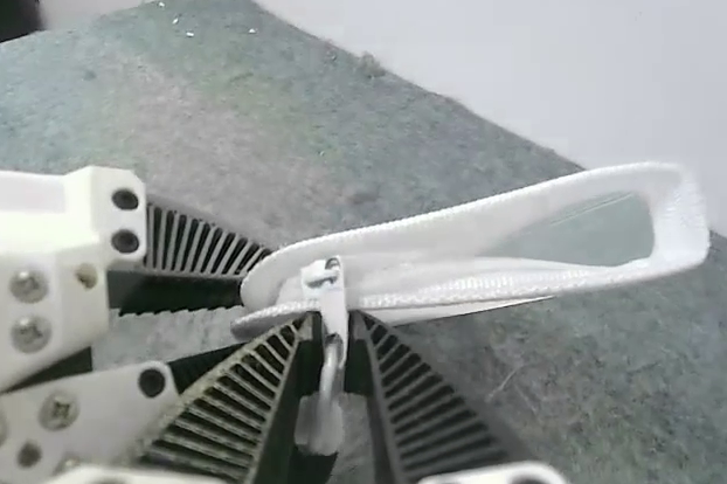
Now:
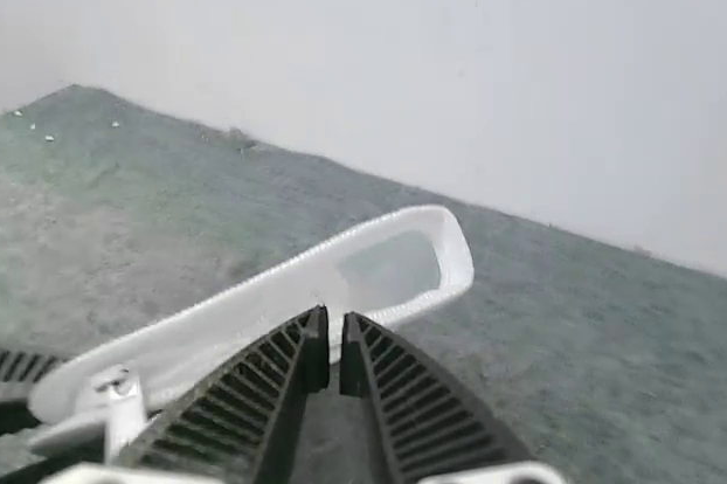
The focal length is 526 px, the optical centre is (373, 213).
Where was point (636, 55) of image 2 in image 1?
out of view
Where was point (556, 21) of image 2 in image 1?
out of view
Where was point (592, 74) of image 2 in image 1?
out of view
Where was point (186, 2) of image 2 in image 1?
out of view
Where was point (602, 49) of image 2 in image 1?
out of view
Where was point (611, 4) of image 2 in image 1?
out of view
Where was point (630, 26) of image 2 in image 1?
out of view
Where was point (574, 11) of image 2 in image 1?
out of view
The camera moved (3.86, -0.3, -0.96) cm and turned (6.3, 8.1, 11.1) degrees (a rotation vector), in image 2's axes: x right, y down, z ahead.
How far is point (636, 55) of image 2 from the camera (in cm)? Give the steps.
Same point in image 1: out of view, so can't triangulate
Estimated depth ≈ 40.3 cm
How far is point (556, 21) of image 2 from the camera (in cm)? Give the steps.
Same point in image 1: out of view, so can't triangulate
Estimated depth ≈ 41.6 cm
